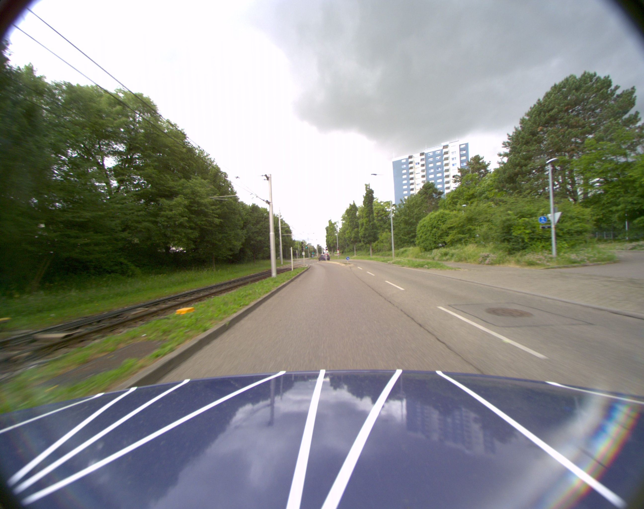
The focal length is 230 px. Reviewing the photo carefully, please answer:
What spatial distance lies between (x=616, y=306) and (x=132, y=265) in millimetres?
26329

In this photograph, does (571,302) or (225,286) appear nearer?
(571,302)

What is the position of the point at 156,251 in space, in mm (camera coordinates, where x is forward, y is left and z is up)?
(24768, 18216, 565)

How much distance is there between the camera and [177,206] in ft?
61.3

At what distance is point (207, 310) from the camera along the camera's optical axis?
6.81 meters

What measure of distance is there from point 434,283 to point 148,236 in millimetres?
24891

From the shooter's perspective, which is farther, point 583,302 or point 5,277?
point 5,277

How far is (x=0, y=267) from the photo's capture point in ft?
38.1

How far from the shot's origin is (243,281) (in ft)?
57.9

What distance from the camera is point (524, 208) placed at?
14547 millimetres

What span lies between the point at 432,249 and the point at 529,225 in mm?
14003

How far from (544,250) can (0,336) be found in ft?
79.1

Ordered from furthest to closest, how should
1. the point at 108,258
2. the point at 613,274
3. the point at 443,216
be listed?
the point at 443,216 > the point at 108,258 > the point at 613,274

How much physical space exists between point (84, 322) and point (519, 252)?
74.0 feet

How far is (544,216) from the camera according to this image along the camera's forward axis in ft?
47.6

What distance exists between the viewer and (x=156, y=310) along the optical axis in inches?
354

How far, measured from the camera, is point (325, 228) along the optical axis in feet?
236

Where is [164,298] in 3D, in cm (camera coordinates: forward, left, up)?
(1133, 794, -207)

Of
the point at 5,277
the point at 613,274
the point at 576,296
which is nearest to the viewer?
the point at 576,296

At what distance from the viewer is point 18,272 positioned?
13031mm

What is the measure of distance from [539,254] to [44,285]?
30.2 metres

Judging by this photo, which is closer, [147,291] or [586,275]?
[586,275]

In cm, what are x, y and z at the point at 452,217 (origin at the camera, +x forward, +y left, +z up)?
(2626, -1503, 461)
